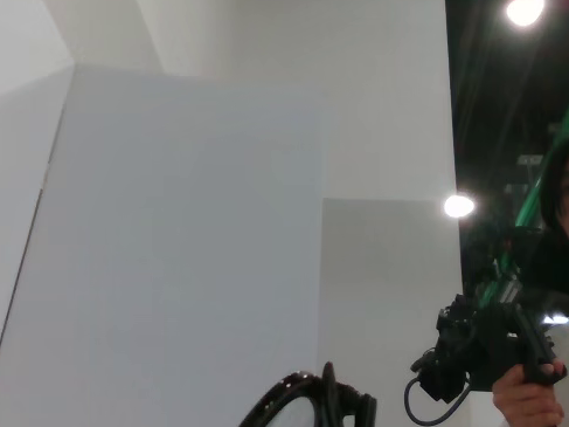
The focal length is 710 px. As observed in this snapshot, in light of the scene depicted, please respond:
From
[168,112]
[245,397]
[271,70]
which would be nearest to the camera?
[245,397]

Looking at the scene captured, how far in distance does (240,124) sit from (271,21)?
1.531m

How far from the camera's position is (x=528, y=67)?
3952mm

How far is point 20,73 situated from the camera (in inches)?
34.86

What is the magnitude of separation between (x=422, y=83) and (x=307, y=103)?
1.374m

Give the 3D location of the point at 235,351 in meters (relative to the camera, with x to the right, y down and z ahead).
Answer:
(-0.059, 0.167, 0.862)

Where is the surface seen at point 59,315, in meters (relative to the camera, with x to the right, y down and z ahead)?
(-0.276, 0.125, 0.875)

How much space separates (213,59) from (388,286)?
2.791 ft

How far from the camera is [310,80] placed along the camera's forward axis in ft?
7.678

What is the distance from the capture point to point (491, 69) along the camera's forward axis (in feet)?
13.225

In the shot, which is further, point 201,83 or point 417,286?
point 417,286

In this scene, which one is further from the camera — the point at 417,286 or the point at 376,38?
the point at 376,38

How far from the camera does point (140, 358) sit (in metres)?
0.854

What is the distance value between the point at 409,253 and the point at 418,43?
2.681ft

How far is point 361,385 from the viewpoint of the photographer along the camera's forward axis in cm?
181.5

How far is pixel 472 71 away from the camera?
4.068 m

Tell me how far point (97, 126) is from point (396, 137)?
4.497 feet

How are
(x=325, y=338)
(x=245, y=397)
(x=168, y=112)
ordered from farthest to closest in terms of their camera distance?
(x=325, y=338)
(x=168, y=112)
(x=245, y=397)

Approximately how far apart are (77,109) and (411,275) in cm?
119.9

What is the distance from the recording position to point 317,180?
99.4 cm

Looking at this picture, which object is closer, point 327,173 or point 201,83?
point 201,83

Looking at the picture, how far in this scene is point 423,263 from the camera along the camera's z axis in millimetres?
2000

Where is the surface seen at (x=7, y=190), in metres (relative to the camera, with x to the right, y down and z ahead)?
(-0.333, -0.028, 0.863)
